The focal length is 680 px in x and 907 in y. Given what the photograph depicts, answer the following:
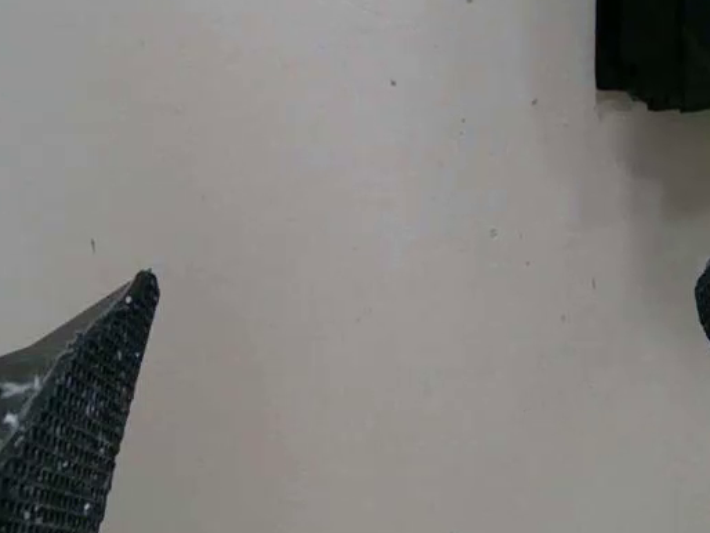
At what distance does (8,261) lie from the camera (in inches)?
22.72

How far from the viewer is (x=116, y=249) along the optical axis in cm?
56.4

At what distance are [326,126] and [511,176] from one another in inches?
5.77

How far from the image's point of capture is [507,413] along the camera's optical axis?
555 mm

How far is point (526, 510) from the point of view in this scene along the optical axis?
1.867ft

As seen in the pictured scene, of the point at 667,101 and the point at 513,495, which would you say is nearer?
the point at 667,101

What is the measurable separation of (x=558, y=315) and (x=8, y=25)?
473 mm

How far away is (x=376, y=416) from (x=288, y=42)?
0.786 ft

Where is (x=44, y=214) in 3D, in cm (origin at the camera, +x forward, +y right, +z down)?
(56.5, -25.7, -3.3)

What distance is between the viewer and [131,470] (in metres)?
0.598

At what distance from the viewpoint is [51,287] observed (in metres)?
0.577

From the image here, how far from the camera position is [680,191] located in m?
0.505

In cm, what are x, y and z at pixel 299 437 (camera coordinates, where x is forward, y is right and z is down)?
(57.8, -4.7, 10.8)

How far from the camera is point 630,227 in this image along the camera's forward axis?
0.514 meters

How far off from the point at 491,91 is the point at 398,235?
4.34 inches

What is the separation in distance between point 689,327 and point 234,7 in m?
0.403

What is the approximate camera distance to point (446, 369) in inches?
21.78

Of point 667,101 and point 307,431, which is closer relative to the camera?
point 667,101

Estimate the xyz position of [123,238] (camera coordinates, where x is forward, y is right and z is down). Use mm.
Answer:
(561, -190, -18)

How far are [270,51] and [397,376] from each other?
221mm
